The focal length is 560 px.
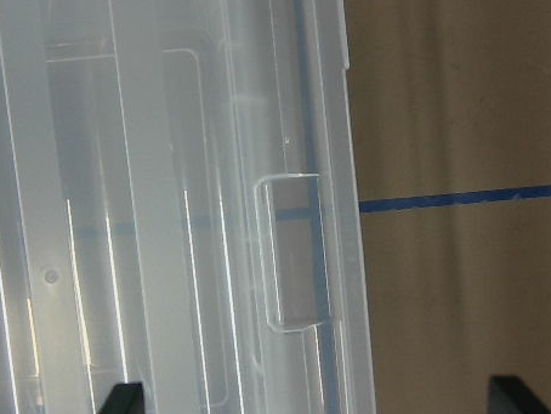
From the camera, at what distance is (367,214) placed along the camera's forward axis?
19.32 inches

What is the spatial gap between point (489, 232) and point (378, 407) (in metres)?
0.18

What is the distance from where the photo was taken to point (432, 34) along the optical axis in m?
0.47

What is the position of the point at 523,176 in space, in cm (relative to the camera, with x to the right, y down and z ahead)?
(21.7, -2.7, 48.9)

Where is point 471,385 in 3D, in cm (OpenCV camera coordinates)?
(17.5, 15.9, 50.7)

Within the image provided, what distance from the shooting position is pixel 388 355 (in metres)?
0.50

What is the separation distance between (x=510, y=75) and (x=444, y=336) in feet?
0.77

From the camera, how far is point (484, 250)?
1.624 ft

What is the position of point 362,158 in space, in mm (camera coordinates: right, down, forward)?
(75, -42, 486)

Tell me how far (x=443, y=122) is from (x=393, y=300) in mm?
162

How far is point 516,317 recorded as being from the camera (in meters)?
0.50

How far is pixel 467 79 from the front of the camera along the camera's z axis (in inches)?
18.89

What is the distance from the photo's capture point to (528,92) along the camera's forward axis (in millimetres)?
482

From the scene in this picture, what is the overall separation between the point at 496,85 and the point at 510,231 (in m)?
0.13

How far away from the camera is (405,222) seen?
492 millimetres

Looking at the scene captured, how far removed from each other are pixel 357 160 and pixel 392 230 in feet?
0.22

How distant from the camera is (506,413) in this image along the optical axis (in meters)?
0.14

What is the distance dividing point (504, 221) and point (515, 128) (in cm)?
8.2
